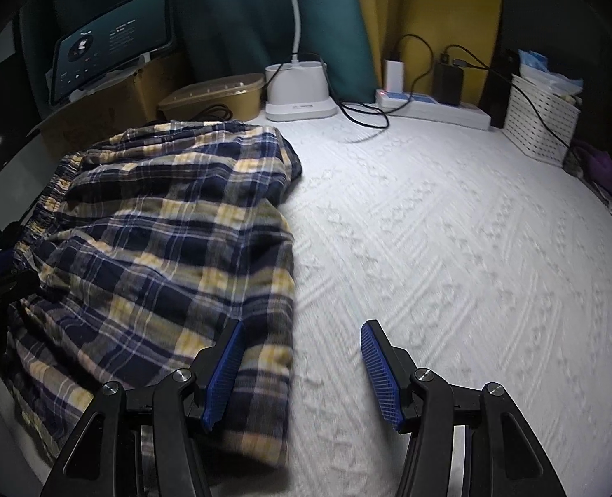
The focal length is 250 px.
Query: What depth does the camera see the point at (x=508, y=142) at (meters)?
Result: About 0.261 meters from the camera.
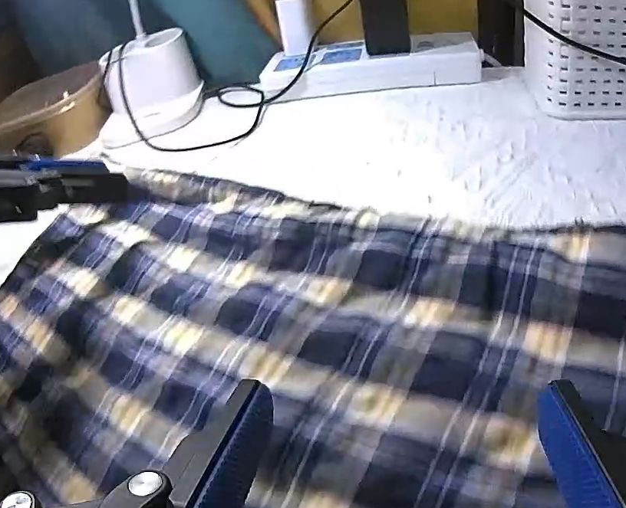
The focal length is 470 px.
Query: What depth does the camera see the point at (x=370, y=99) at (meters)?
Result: About 0.363 meters from the camera.
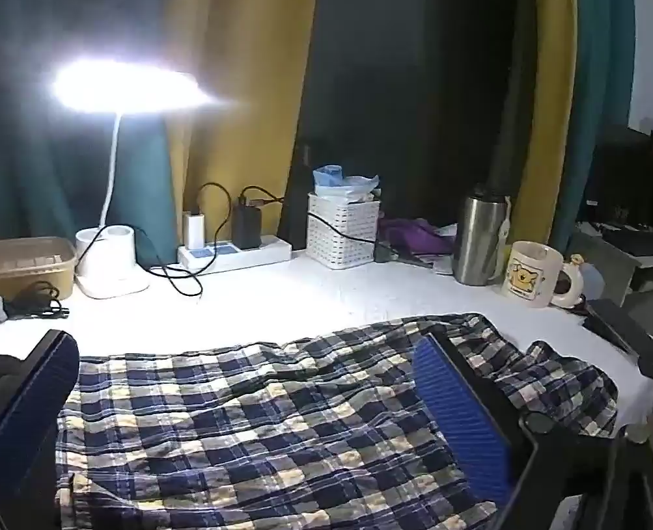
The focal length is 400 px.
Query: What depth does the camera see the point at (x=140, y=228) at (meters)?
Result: About 0.545 meters from the camera.
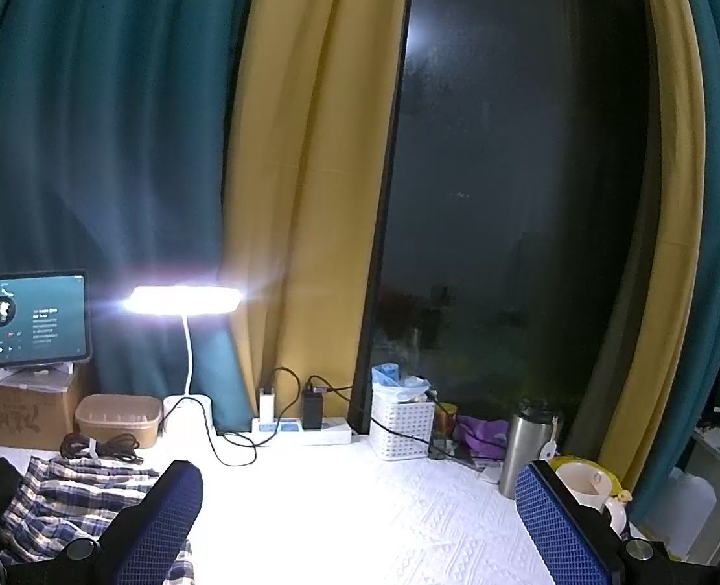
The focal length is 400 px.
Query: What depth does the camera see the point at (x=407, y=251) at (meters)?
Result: About 0.725 meters from the camera.
